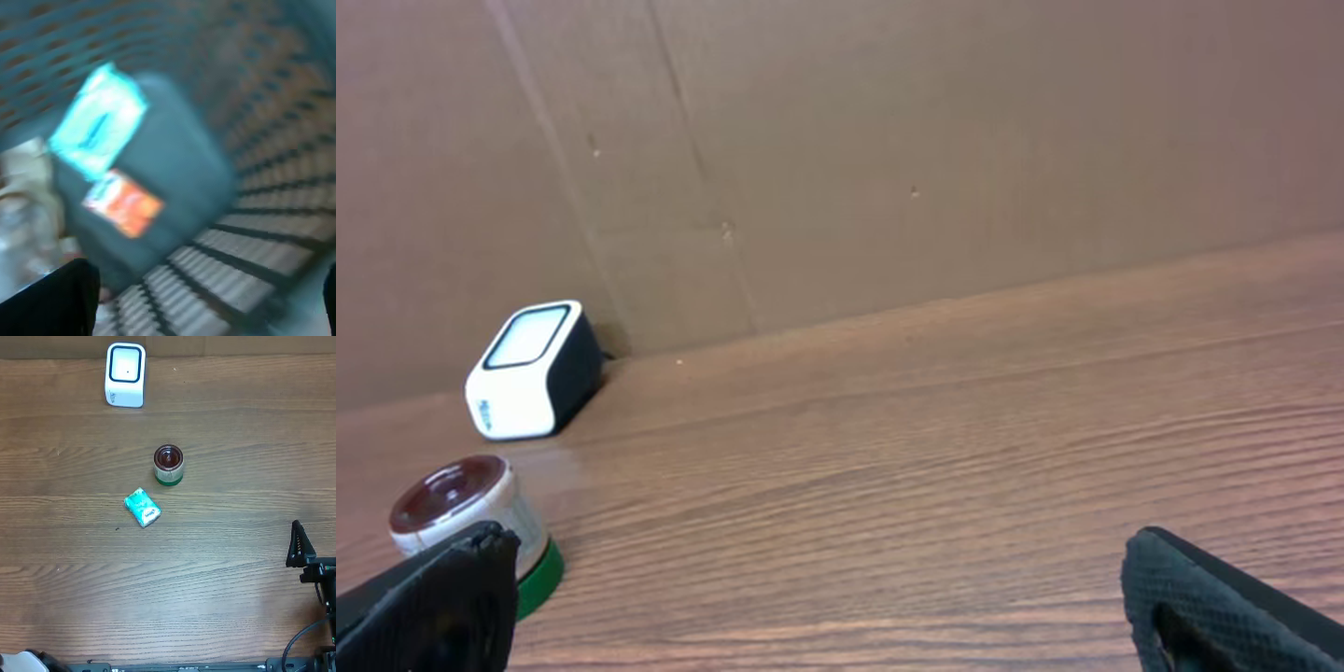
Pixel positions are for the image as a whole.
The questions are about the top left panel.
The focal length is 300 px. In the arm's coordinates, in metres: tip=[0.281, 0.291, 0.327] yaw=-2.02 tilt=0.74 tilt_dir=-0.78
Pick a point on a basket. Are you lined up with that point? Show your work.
Basket: pixel (319, 177)
Going straight down, the gripper lands at: (137, 249)
Offset right in the picture ~ 0.141 m
Offset up in the picture ~ 0.067 m
Picture right, in the arm's axes = (cos(yaw), sin(yaw)) = (cos(-2.02), sin(-2.02)) = (-0.434, -0.901)
Picture up, in the arm's axes = (-sin(yaw), cos(yaw)) = (0.901, -0.434)
Move = offset right * picture right + offset up * picture up = 0.141 * (-0.434, -0.901) + 0.067 * (0.901, -0.434) = (-0.001, -0.156) m
New position = tip + move = (0.281, 0.291) + (-0.001, -0.156) = (0.280, 0.135) m
Distance to move = sqrt((-0.001)**2 + (-0.156)**2) = 0.156 m
Lined up (within 0.02 m)? 0.156 >= 0.02, so no
